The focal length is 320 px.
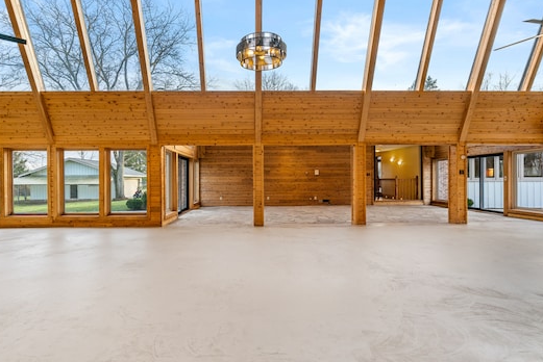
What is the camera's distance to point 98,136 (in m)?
8.27

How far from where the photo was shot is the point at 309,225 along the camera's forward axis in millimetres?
8422

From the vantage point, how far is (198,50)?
7018mm

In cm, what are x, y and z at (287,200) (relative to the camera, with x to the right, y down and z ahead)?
(67, 84, 1401)

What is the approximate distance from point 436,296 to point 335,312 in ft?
3.84

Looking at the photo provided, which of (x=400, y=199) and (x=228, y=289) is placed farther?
(x=400, y=199)

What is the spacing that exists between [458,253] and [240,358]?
442cm

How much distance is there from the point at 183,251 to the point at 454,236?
5.39 metres

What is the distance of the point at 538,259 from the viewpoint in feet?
15.7

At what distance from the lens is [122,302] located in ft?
10.4

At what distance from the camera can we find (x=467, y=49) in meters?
7.25

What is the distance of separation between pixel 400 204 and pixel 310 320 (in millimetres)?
12366

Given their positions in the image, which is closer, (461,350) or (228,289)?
(461,350)

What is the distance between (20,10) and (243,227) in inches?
255

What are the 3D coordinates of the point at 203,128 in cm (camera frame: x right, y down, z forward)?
(-171, -132, 820)

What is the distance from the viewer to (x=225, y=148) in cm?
1395

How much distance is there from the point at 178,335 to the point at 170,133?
653cm

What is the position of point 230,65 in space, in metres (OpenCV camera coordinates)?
(-0.93, -2.66, 7.48)

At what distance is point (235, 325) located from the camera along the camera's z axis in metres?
2.66

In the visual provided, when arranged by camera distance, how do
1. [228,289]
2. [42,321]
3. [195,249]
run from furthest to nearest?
[195,249] > [228,289] > [42,321]

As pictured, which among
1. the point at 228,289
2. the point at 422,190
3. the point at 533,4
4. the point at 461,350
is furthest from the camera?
the point at 422,190

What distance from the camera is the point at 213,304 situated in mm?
3107

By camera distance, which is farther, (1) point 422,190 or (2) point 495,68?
(1) point 422,190
